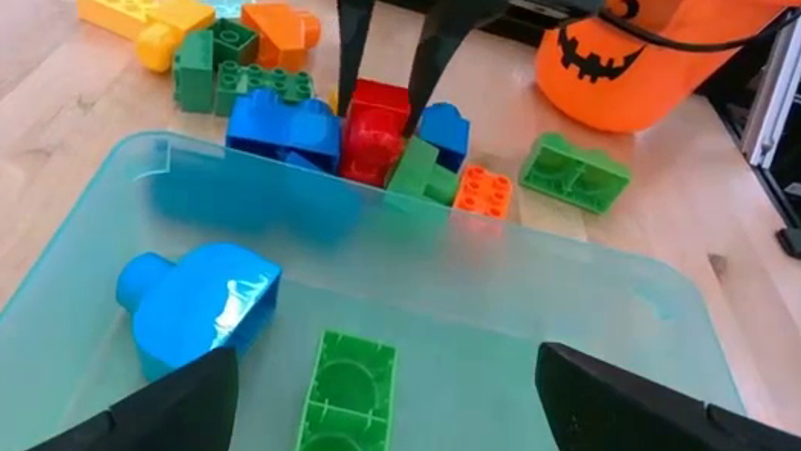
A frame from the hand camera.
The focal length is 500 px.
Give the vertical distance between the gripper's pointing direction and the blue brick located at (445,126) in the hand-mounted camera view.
3.7 cm up.
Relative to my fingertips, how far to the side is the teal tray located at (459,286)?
5.6 cm right.
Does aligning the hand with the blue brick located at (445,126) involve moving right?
Yes.
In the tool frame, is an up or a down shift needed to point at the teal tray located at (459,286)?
Down.
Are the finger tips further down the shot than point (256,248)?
Yes.
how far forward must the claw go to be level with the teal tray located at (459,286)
15.8 cm.
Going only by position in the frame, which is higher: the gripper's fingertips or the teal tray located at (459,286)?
The teal tray located at (459,286).
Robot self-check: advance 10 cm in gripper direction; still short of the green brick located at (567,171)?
Yes.
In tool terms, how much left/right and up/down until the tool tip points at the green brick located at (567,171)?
14.4 cm right, then 0.7 cm up.
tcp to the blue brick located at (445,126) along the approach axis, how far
23.2 cm.
